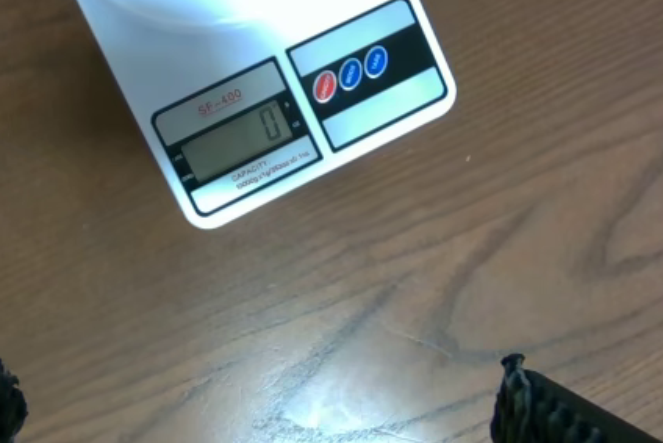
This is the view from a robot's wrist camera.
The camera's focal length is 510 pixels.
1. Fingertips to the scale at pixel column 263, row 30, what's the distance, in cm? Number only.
19.5
